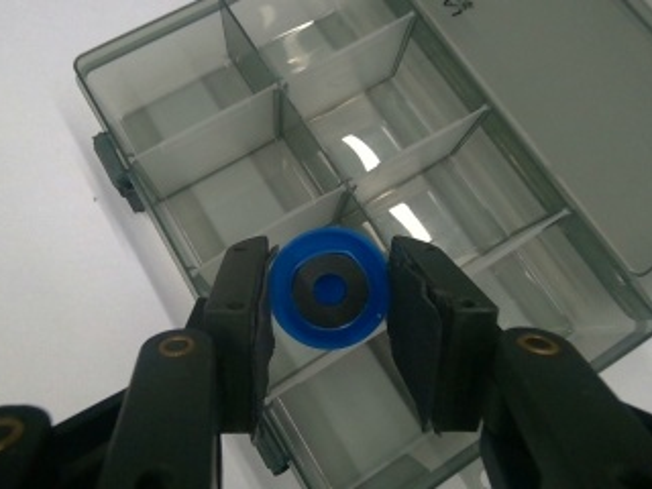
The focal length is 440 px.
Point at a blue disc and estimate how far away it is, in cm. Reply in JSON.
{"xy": [324, 241], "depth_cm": 8.9}
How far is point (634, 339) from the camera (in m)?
0.15
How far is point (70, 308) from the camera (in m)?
0.19
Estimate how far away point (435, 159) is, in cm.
19.7
